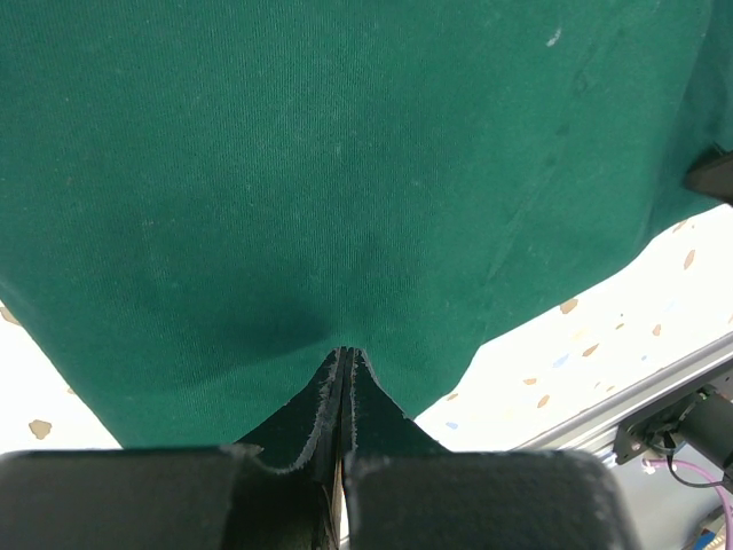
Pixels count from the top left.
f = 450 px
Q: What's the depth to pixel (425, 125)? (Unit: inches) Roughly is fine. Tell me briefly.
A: It's 6 inches away.
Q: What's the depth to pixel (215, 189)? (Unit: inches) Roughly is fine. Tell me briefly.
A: It's 5 inches away.
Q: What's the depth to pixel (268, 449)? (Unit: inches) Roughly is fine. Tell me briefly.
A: It's 3 inches away.
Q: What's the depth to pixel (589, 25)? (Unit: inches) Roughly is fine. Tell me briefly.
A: It's 6 inches away.
